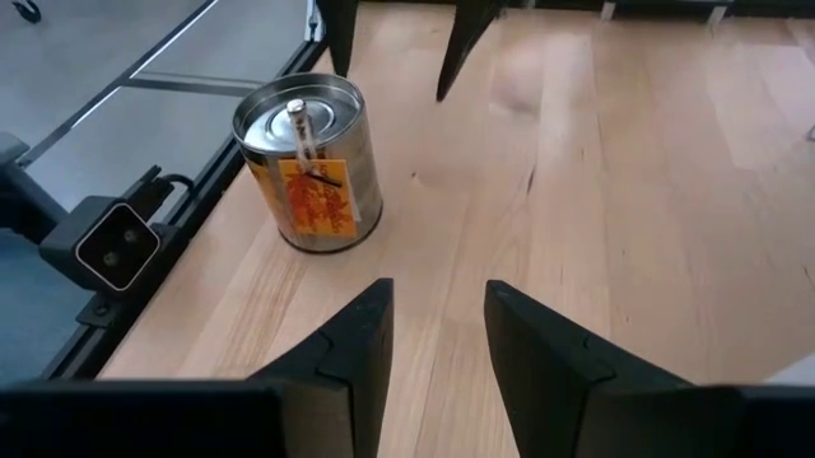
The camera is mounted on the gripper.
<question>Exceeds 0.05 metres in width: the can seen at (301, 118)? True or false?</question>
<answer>True.</answer>
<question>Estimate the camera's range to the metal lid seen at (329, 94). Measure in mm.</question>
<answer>244 millimetres.</answer>
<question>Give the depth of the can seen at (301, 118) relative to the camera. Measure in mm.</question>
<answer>221 millimetres.</answer>
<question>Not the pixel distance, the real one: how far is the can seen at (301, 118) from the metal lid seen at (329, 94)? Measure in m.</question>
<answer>0.033 metres.</answer>
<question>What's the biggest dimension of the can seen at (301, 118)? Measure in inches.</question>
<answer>4.4 inches.</answer>
